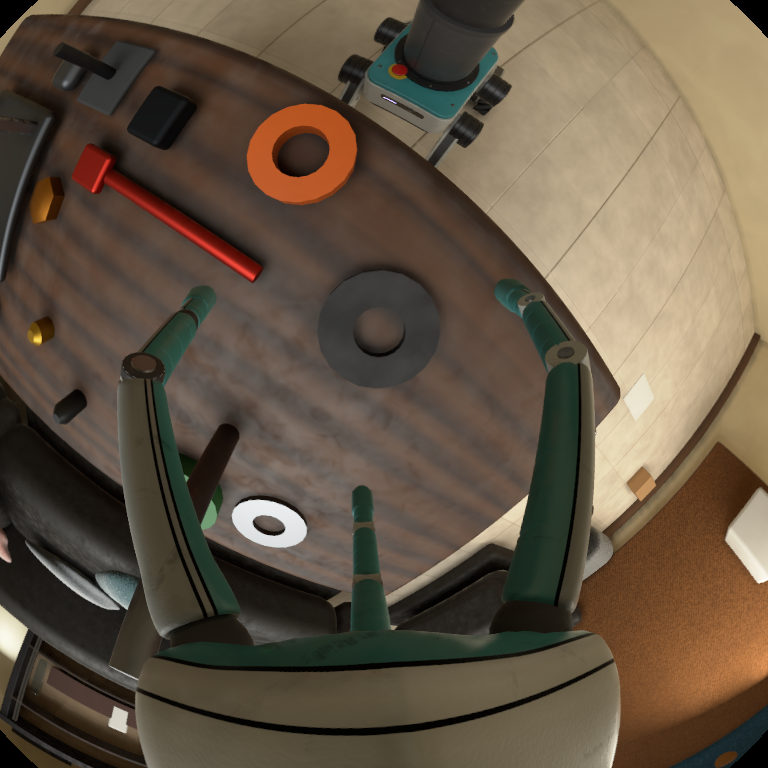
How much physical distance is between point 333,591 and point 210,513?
1768mm

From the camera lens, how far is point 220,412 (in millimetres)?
285

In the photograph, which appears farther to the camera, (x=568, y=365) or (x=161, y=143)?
(x=161, y=143)

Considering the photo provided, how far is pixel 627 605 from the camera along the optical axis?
1.38m

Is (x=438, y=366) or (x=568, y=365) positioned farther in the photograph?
(x=438, y=366)

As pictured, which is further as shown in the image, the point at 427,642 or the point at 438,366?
the point at 438,366

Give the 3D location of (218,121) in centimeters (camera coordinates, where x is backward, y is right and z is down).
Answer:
(-16.8, -13.8, -21.9)

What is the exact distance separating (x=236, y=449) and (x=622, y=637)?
9.061 ft

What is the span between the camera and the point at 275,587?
4.542 feet

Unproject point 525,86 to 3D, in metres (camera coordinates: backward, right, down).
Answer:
(-0.710, 0.541, -1.137)

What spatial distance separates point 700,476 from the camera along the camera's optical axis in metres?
1.43

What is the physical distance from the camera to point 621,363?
127.9 centimetres

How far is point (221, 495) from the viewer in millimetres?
329

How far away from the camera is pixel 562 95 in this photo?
716 millimetres

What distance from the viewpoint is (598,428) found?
144.8 cm

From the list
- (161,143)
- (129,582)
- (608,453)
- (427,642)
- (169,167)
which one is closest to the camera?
(427,642)

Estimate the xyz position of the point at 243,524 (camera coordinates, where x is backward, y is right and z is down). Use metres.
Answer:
(-0.349, -0.183, 0.183)

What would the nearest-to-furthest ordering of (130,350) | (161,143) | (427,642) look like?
(427,642)
(161,143)
(130,350)

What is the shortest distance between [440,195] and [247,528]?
0.43 m

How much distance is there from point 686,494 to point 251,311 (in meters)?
2.88

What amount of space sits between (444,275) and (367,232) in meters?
0.07

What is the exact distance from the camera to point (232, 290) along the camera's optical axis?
236 millimetres

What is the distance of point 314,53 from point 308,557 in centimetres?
142.9
